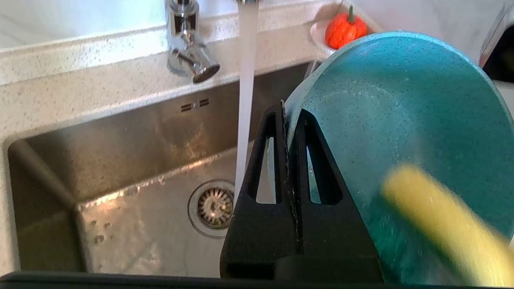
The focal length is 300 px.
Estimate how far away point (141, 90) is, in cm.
43.5
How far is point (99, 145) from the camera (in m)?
0.450
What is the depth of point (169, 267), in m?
0.501
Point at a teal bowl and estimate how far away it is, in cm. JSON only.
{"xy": [407, 106], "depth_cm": 17.9}
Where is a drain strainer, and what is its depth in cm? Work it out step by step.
Position in the image: (211, 198)
Endpoints: (209, 236), (211, 180)
Size in pixels = √((211 − 209)² + (236 − 180)²) = 56 px
Actual size ≈ 10.8 cm
Distance = focal length × actual size / size in pixels = 300 × 10.8 / 56 = 57.9 cm
